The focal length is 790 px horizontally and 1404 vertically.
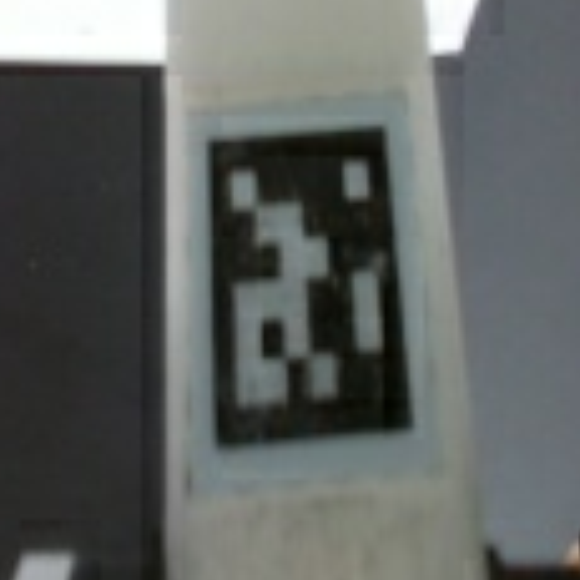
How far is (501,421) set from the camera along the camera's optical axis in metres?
0.321

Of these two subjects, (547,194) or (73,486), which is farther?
(73,486)

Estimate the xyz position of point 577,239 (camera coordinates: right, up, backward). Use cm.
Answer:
(9.3, 0.9, -26.2)

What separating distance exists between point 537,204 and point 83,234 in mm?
138

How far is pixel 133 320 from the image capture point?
0.830 feet

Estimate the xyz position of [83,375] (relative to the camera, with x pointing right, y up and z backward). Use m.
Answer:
(-0.069, -0.016, -0.265)

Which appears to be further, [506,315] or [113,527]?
[113,527]

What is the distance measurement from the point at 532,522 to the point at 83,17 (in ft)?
0.960

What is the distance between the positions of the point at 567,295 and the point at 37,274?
0.176 m

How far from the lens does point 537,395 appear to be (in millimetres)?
314

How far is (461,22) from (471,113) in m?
0.065

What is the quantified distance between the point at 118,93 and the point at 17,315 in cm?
6.7

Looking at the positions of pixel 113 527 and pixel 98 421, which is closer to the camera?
pixel 98 421

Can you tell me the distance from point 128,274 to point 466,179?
0.103 meters

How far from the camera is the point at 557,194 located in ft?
0.812

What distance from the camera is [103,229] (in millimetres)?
228

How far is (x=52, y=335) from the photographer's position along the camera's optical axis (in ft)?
0.825

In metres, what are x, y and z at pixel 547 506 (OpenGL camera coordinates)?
(0.116, -0.055, -0.370)

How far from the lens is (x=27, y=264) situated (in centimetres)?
23.2

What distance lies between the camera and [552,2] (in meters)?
0.205

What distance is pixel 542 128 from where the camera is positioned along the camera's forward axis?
0.230 meters
